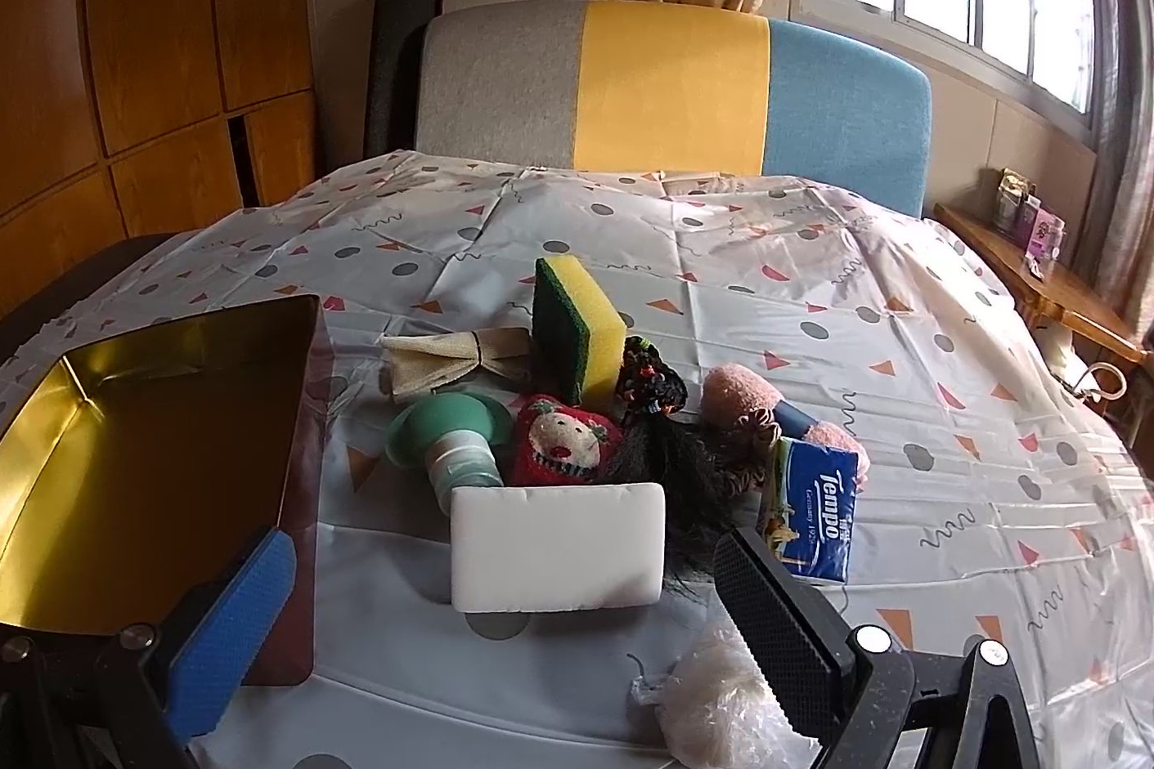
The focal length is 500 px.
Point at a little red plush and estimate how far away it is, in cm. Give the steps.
Location: (563, 447)
Opposite edges: (515, 438), (611, 451)
Size in the image = sqrt((611 - 515)**2 + (451 - 438)**2) = 97 px
Physical size ~ 5.2 cm
Depth = focal length * physical size / size in the image = 500 * 5.2 / 97 = 26.8 cm
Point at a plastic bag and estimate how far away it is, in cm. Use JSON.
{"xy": [718, 713], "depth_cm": 14.5}
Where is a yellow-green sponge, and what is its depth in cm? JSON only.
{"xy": [577, 329], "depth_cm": 28.9}
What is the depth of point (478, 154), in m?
1.009
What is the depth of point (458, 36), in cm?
92.5
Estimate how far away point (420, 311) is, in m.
0.434
